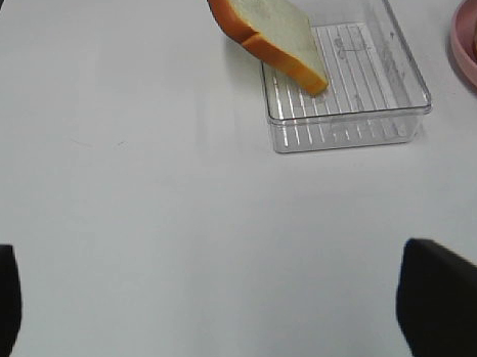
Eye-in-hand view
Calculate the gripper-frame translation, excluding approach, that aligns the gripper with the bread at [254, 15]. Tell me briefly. Correction is 46 mm to the right and 21 mm up.
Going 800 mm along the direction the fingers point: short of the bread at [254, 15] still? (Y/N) N
